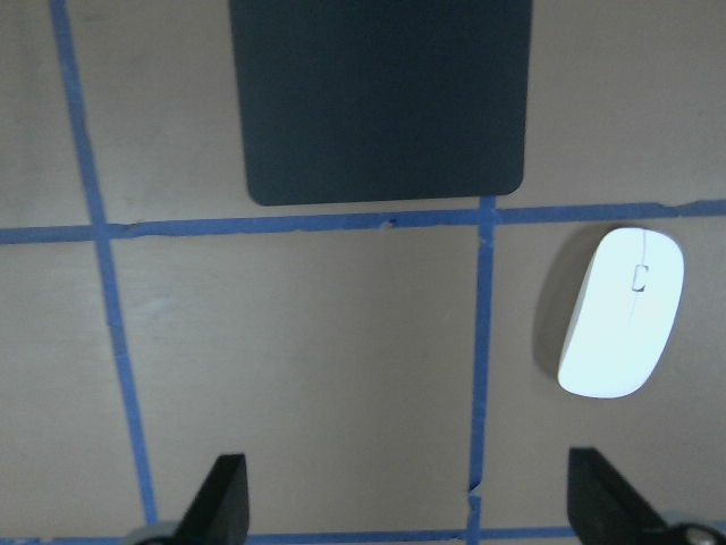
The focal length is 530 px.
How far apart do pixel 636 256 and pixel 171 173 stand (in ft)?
0.912

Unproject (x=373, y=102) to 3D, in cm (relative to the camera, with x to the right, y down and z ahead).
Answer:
(0.5, -9.6, 29.8)

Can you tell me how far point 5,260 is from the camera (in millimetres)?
331

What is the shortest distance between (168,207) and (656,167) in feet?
0.955

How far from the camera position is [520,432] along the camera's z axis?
0.365m

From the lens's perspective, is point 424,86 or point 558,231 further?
point 558,231

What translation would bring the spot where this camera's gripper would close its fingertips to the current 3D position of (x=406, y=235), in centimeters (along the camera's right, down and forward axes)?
(1.4, -8.0, 16.3)

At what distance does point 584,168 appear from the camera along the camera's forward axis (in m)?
0.310

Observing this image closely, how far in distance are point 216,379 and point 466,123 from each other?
0.230m

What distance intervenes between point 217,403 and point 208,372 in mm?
24

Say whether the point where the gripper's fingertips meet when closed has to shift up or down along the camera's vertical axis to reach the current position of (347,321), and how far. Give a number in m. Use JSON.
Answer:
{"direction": "up", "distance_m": 0.026}

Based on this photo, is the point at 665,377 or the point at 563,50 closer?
the point at 563,50

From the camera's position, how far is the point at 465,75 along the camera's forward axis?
294 mm

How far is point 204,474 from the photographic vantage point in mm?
378

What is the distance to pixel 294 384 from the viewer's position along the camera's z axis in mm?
356

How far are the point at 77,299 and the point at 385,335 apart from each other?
0.653ft

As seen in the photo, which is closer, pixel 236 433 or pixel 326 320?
pixel 326 320

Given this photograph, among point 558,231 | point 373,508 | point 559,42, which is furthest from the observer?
point 373,508

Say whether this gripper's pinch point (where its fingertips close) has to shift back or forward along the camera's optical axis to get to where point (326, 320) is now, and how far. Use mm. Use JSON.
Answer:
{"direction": "forward", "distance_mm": 181}

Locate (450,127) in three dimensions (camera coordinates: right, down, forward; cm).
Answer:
(4.9, -8.3, 30.3)

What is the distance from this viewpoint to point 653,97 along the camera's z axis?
29.8 centimetres

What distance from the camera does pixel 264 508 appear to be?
386mm

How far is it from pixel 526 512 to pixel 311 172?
11.35 inches

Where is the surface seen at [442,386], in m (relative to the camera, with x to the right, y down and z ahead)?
(0.052, 0.077, 0.355)

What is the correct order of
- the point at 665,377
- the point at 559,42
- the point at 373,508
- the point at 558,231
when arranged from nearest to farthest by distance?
the point at 559,42
the point at 558,231
the point at 665,377
the point at 373,508

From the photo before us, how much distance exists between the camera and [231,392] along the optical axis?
1.174 feet

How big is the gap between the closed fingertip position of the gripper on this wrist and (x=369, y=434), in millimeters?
214
